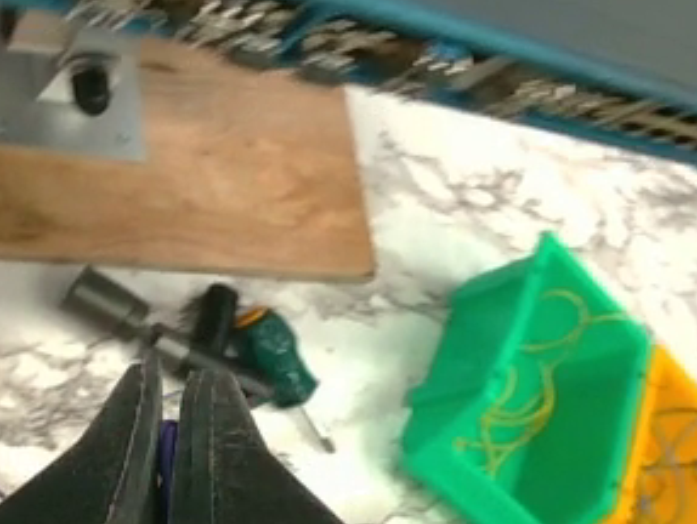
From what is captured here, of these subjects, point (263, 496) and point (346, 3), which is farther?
point (346, 3)

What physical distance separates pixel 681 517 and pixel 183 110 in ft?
1.492

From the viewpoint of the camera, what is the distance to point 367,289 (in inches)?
25.24

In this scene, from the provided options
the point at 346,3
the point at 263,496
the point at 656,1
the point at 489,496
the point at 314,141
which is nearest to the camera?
the point at 263,496

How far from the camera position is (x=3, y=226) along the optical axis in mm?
470

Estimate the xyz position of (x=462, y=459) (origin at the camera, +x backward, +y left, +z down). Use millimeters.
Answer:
(-581, -67, 119)

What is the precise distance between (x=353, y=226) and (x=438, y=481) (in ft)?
0.562

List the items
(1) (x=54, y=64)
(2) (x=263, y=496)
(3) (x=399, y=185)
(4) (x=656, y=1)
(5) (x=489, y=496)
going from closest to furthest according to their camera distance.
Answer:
1. (2) (x=263, y=496)
2. (4) (x=656, y=1)
3. (1) (x=54, y=64)
4. (5) (x=489, y=496)
5. (3) (x=399, y=185)

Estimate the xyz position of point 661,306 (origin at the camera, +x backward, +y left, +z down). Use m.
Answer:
(-0.866, -0.269, 0.039)

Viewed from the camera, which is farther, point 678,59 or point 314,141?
point 314,141

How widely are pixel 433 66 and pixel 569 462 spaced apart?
43.6cm

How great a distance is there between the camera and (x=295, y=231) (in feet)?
1.962

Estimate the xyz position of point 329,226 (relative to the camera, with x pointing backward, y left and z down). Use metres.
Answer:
(-0.618, 0.014, -0.023)

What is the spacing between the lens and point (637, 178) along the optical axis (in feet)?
2.975

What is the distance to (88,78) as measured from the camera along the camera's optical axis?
477 mm

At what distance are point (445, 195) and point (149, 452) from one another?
0.630 meters

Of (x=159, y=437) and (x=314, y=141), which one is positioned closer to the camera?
(x=159, y=437)

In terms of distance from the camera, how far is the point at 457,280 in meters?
0.702

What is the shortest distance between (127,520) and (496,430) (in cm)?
60.1

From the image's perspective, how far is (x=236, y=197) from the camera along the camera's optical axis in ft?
1.891

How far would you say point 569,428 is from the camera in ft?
2.198

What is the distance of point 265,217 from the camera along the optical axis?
58.6cm

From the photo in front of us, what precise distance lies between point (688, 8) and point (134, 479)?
0.292m
